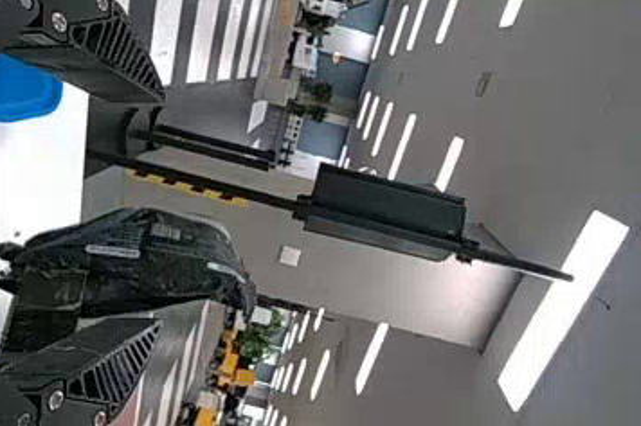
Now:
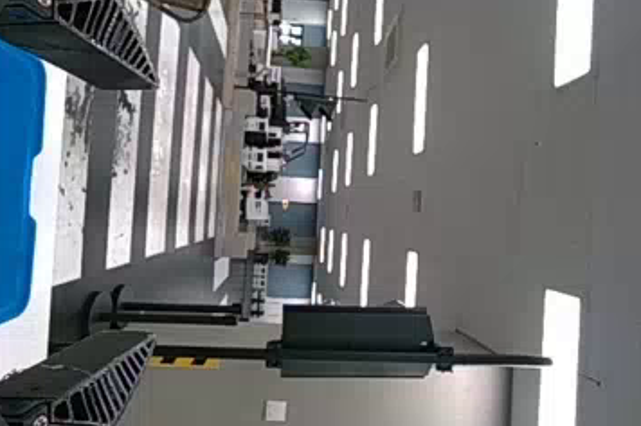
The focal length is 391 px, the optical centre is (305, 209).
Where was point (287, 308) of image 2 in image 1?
[323, 167]
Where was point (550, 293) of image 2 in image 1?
[597, 215]
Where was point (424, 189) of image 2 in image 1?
[495, 72]
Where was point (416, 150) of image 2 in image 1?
[503, 23]
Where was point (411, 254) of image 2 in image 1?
[457, 140]
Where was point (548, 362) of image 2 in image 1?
[569, 278]
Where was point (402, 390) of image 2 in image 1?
[411, 267]
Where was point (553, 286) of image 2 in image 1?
[604, 209]
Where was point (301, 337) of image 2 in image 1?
[331, 198]
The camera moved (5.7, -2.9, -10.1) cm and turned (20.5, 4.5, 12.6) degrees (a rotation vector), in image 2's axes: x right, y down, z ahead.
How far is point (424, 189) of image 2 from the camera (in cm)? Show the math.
Match in image 1: (495, 72)
Lens distortion: small
With the camera's turn undone = (495, 72) rotated by (-20.5, -4.5, -12.6) degrees = (431, 187)
Parallax in x = 431 − 424 = 7 px, too small to triangulate
Depth by eye ≈ 421.8 cm
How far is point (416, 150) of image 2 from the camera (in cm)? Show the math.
Match in image 1: (503, 23)
Lens distortion: small
With the camera's turn undone = (503, 23) rotated by (-20.5, -4.5, -12.6) degrees = (423, 148)
Parallax in x = 423 − 416 = 7 px, too small to triangulate
Depth by eye ≈ 446.9 cm
